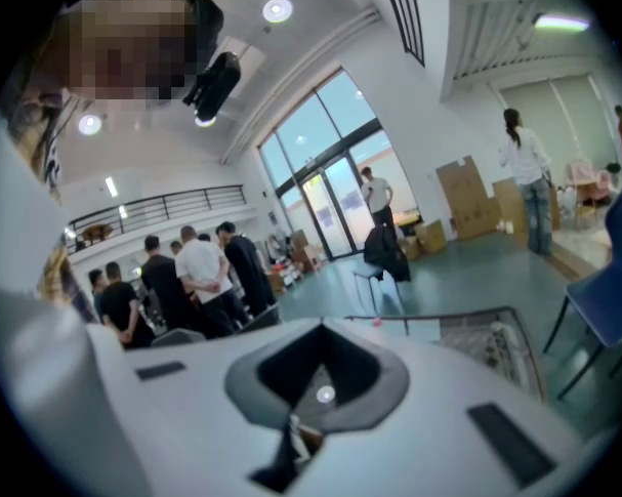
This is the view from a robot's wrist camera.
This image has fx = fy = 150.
Distance between pixel (255, 165) and pixel (386, 231) please
In m, please. -> 4.54
Compute the depth of pixel (386, 231) in camera coordinates. In m, please. -> 1.49
How much farther than pixel (426, 285) is pixel (267, 130) from the camera (m)? -> 2.40
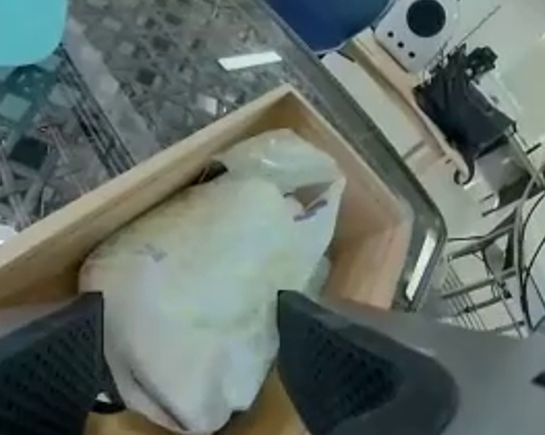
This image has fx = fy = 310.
Distance between pixel (313, 96) and pixel (71, 7) please
In m, please. -> 0.31
Compute the depth of pixel (403, 7) in camera coordinates. In m, please. -> 1.28
How much farther than pixel (3, 137) is pixel (407, 59) from the camera (m)? -> 1.30
